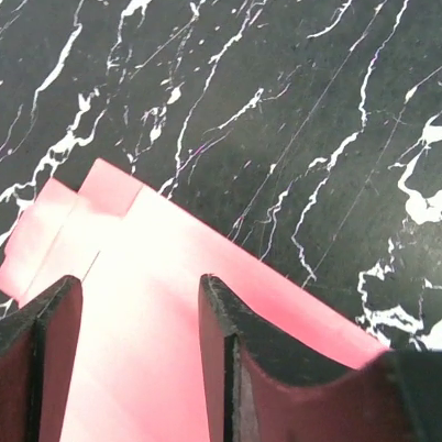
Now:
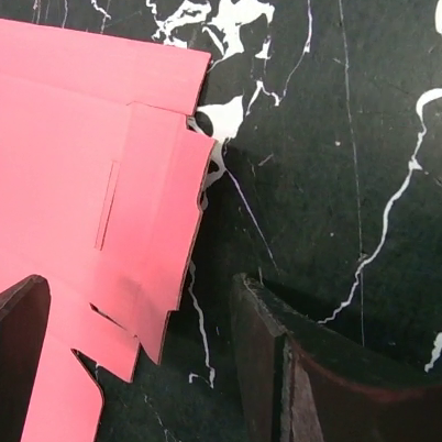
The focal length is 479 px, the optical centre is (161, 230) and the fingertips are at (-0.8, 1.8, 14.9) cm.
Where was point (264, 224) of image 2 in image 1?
out of view
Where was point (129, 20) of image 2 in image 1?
[335, 292]
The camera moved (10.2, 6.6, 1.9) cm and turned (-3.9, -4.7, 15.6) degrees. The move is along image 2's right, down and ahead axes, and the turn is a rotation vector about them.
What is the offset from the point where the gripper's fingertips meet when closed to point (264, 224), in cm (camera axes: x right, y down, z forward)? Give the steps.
Match in image 1: out of view, so can't triangulate
Depth by eye: about 14.8 cm
Right of the camera = (x - centre x) * depth / focal length = (264 - 161) * 14.8 / 479 = 3.2 cm
Down from the camera = (y - centre y) * depth / focal length = (224 - 230) * 14.8 / 479 = -0.2 cm
Offset = (right, down, depth) - fingertips = (3.2, -0.2, 14.8) - (-0.8, 1.8, 14.9) = (4.0, -2.0, -0.1) cm
Is that point where the fingertips would close? maybe
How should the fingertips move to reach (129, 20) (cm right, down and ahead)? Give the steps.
Match in image 1: (335, 292)
Lens distortion: small
With the camera's turn undone = (335, 292) rotated by (3.9, 4.7, -15.6) degrees = (386, 205)
Shift in x = 386 - 129 = 257 px
Pixels from centre = 386 - 161 = 225 px
Depth = (focal length * move right - pixels from centre * move ahead) / shift = (479 * 10.2 - 225 * 1.9) / 257 = (4885.8 - 427.5) / 257 = 4458.3 / 257 = 17.3 cm
Right of the camera = (x - centre x) * depth / focal length = (129 - 161) * 17.3 / 479 = -1.2 cm
Down from the camera = (y - centre y) * depth / focal length = (20 - 230) * 17.3 / 479 = -7.6 cm
Offset = (right, down, depth) - fingertips = (-1.2, -7.6, 17.3) - (-0.8, 1.8, 14.9) = (-0.4, -9.4, 2.4) cm
Is that point where the fingertips would close? no
